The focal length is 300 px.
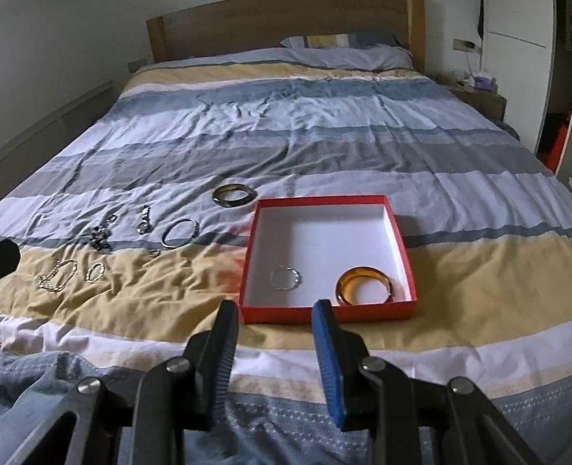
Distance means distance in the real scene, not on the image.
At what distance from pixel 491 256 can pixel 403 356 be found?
8.92 inches

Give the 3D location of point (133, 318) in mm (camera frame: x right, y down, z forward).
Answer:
(-196, 113, 343)

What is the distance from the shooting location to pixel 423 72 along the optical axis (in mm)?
1648

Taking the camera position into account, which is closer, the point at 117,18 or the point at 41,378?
the point at 41,378

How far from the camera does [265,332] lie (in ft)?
1.10

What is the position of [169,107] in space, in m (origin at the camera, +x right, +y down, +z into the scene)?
(-0.494, -0.534, 1.137)

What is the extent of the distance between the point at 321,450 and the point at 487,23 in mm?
2394

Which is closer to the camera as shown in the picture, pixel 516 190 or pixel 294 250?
pixel 294 250

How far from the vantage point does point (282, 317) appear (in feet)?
1.09

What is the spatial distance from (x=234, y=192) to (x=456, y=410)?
54.4 centimetres

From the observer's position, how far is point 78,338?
0.32 meters

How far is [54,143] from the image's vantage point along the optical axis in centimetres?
141.2

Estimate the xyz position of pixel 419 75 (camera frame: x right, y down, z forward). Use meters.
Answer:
(0.694, -0.803, 1.290)

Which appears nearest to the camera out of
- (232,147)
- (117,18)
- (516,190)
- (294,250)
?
(294,250)

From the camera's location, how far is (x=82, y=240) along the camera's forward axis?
19.07 inches

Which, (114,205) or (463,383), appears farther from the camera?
(114,205)

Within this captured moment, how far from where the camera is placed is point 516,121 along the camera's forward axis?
134.2 cm

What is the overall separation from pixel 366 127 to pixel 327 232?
1.436ft

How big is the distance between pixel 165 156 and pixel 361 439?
75.1 cm

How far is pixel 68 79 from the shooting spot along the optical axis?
1.42 metres

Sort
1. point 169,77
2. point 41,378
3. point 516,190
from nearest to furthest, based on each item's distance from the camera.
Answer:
1. point 41,378
2. point 516,190
3. point 169,77

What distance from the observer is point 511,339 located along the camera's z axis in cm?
27.8

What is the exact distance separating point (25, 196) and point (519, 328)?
3.935 feet
